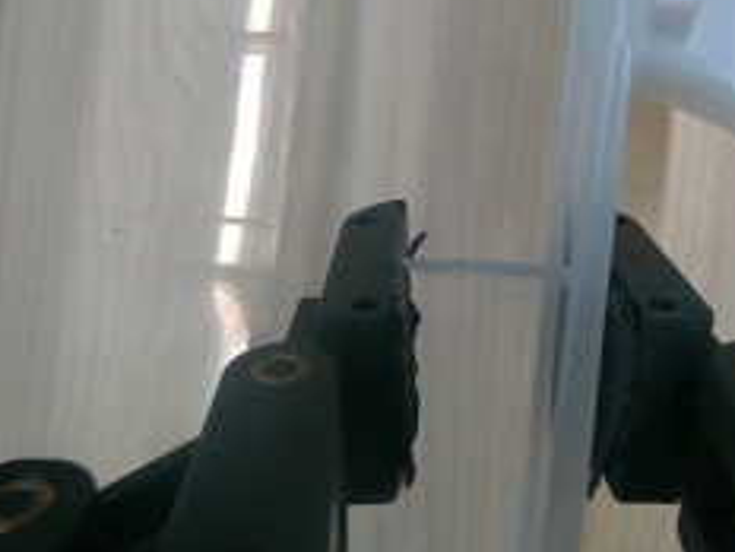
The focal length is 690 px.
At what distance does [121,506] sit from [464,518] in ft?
0.40

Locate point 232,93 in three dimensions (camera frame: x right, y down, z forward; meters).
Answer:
(-0.035, -0.049, 0.189)

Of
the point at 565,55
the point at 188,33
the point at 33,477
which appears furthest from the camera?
the point at 188,33

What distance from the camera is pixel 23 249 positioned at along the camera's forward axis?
0.20 metres

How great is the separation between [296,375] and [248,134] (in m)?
0.12

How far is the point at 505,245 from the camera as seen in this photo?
170mm

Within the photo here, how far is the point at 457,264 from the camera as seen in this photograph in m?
0.17

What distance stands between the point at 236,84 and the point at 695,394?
0.15 meters

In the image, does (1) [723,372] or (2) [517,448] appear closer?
(1) [723,372]

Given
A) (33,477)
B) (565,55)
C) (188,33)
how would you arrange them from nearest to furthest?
1. (33,477)
2. (565,55)
3. (188,33)

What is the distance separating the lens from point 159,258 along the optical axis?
19.3 centimetres

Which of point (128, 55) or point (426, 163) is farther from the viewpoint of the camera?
point (128, 55)

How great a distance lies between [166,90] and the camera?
0.19 metres

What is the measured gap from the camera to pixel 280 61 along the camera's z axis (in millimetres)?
186

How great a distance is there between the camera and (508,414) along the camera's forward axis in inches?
6.67

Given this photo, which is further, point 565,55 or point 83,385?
point 83,385

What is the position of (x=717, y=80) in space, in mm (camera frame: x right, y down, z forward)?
(59, -33, 109)

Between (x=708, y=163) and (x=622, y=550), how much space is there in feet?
0.32

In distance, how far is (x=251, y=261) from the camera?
18.7 cm

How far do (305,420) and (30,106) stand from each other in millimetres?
171

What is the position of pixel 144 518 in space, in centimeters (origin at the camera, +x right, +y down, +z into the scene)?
(-2.1, 2.4, 6.9)

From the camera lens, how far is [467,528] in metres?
0.17
